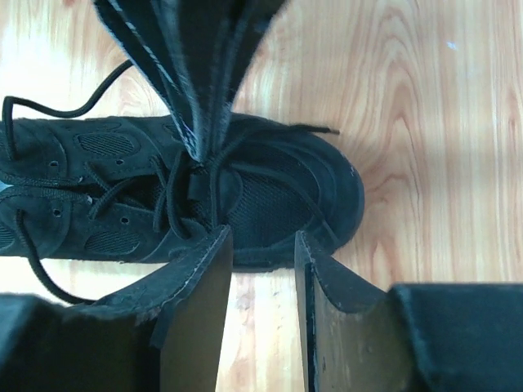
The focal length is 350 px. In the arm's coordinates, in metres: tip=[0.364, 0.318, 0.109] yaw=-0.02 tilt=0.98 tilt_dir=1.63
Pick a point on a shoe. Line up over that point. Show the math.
Shoe: pixel (83, 189)
Going straight down, the gripper lands at: (271, 235)
Offset right in the image: about -0.088 m
Offset up in the image: about 0.022 m
Image right, in the arm's axes = (cos(yaw), sin(yaw)) = (cos(-0.02), sin(-0.02)) = (1.000, -0.020)
Image up, in the arm's axes = (-sin(yaw), cos(yaw)) = (0.020, 1.000)
Move = offset right * image right + offset up * image up = -0.088 * (1.000, -0.020) + 0.022 * (0.020, 1.000) = (-0.088, 0.024) m
Target = tip + move = (0.364, 0.318) + (-0.088, 0.024) = (0.276, 0.342) m
Distance to move = sqrt((-0.088)^2 + 0.024^2) = 0.091 m
Lined up already (within 0.02 m)? 0.091 >= 0.02, so no
